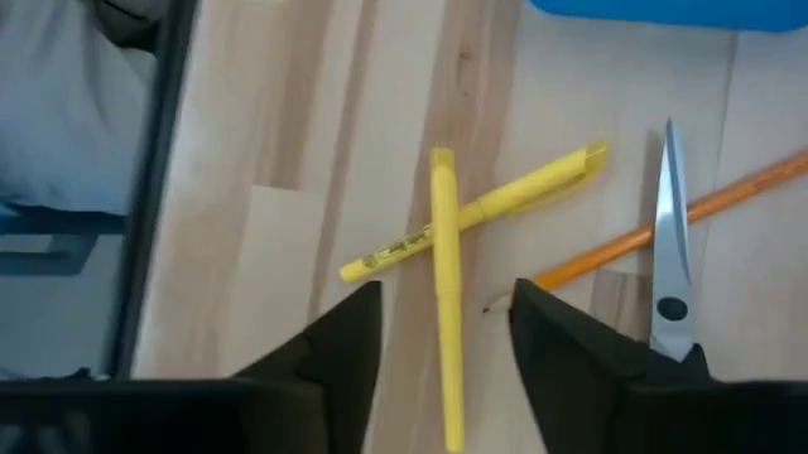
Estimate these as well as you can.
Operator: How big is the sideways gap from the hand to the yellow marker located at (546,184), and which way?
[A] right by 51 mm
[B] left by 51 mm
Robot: A
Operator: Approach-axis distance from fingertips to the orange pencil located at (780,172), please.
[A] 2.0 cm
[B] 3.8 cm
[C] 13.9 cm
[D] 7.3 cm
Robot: D
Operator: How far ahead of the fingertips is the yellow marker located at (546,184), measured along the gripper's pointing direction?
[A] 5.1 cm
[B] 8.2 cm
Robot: B
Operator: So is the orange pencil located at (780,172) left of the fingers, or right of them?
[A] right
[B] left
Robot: A
